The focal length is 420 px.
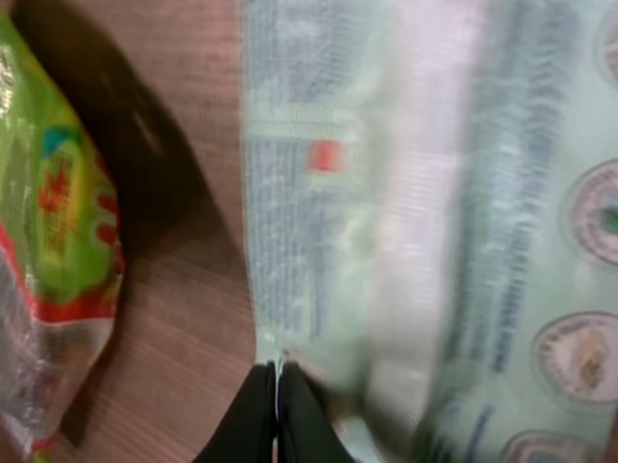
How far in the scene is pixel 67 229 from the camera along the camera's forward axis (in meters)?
0.127

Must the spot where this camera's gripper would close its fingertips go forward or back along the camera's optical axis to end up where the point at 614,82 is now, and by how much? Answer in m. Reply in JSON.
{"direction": "back", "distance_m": 0.017}

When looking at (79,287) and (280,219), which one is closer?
(280,219)

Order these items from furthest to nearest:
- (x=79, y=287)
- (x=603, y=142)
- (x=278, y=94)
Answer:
(x=79, y=287), (x=278, y=94), (x=603, y=142)

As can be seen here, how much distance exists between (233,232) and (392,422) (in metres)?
0.066

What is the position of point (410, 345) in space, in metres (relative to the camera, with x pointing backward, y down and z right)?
(-0.100, 0.027, 0.023)

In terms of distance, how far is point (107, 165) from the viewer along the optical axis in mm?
146

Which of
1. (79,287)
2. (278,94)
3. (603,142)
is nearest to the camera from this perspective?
(603,142)

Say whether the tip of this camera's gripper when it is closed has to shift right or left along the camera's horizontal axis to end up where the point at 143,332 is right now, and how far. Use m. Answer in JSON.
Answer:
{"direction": "left", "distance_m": 0.054}

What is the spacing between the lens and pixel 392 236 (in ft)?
0.330

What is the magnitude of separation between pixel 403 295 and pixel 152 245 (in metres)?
0.088

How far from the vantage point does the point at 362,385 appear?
0.351 feet

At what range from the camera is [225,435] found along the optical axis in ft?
0.200

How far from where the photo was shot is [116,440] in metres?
0.171

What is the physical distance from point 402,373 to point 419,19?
80mm

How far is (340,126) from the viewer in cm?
10.4

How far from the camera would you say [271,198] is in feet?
0.379

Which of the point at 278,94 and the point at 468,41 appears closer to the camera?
the point at 468,41

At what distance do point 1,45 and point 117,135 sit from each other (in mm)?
53

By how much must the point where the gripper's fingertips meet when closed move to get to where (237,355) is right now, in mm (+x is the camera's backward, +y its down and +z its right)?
(-35, 4, -15)

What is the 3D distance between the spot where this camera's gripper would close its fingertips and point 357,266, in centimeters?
3.4

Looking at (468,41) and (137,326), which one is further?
(137,326)

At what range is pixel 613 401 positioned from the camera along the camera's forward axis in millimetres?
86

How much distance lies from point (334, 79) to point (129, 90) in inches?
2.95

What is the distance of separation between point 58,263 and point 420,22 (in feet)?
0.416

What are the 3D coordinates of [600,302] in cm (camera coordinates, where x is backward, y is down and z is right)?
(-8.3, 1.4, 5.5)

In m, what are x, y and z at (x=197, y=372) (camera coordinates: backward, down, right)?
(-0.140, 0.048, -0.038)
